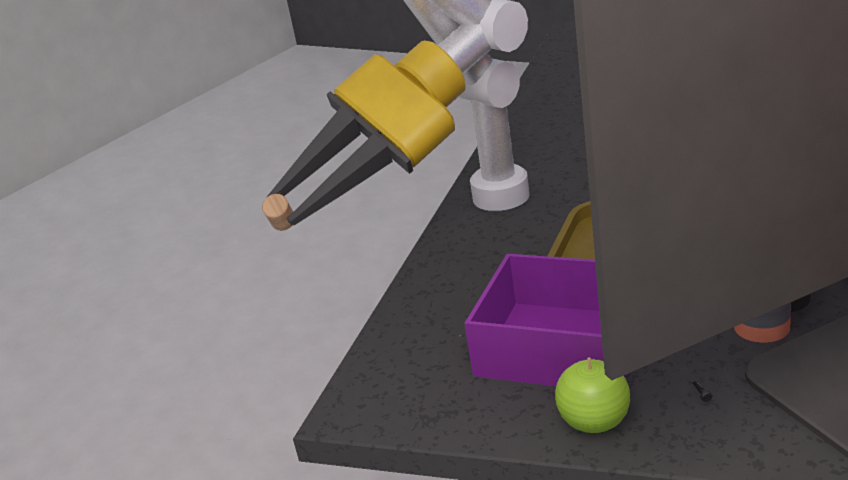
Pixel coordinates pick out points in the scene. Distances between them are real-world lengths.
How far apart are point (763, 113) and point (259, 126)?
11.974ft

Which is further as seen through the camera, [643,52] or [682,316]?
[682,316]

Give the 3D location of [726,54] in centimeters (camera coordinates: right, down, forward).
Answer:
(18.1, -11.1, 59.4)

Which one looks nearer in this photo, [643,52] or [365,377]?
[643,52]

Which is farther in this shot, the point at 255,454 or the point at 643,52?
the point at 255,454

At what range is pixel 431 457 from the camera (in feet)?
2.710

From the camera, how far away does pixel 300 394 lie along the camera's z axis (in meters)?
2.470

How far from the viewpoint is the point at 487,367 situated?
35.10 inches

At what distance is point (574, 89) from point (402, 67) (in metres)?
0.529

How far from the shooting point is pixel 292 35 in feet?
16.534

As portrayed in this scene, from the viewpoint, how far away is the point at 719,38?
58.7cm

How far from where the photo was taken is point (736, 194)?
64.3 centimetres

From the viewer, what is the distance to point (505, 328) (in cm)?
86.1

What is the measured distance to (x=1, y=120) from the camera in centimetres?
382.8

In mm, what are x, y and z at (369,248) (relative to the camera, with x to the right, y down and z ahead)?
(-169, 26, 3072)

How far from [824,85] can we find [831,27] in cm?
3.8

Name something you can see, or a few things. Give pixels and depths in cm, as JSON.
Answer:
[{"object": "cylinder", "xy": [277, 211], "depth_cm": 96.8}]

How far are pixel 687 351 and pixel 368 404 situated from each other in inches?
11.39
